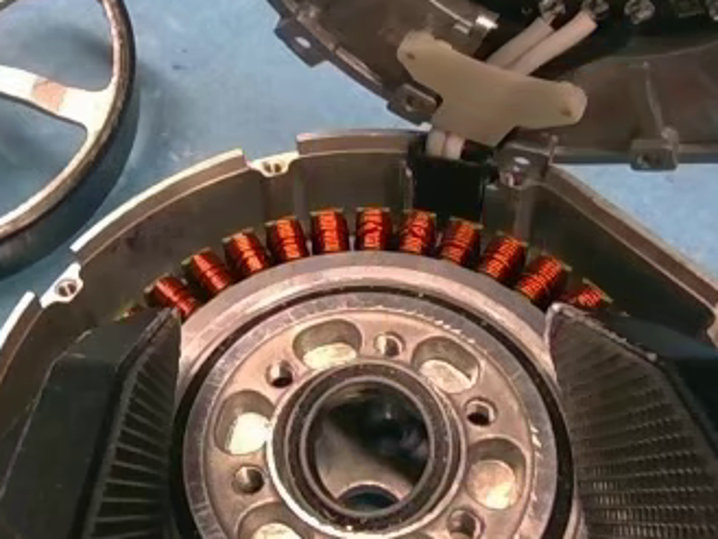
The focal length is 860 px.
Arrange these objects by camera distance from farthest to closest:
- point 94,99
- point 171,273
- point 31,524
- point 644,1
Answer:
point 94,99, point 171,273, point 644,1, point 31,524

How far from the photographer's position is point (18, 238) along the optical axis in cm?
14.9

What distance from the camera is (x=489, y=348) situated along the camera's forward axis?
11.1 centimetres

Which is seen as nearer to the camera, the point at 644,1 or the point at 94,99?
the point at 644,1

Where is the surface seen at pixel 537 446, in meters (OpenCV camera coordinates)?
(0.021, 0.021, 0.104)

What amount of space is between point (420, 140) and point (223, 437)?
5.0 centimetres

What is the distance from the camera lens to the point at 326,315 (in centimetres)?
11.3

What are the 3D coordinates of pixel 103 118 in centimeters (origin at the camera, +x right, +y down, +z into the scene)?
(-4.9, -2.9, 16.1)

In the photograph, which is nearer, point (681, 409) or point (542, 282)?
point (681, 409)

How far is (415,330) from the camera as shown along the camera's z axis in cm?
11.2

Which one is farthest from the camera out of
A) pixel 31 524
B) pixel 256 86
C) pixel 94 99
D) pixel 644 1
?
pixel 256 86

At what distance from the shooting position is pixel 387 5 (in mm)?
109

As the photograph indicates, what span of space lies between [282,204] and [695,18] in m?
0.059

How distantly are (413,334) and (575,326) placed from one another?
0.020 m

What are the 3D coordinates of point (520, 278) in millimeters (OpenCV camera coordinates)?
(22, 1, 121)

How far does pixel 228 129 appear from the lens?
183 mm

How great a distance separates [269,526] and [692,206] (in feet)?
0.343

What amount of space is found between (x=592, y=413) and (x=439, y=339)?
0.071ft

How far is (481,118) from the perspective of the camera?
11.7 cm

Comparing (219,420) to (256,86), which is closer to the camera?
(219,420)

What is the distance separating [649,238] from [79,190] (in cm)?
9.9

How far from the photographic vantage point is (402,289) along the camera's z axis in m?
0.116

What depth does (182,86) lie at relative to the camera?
191 millimetres
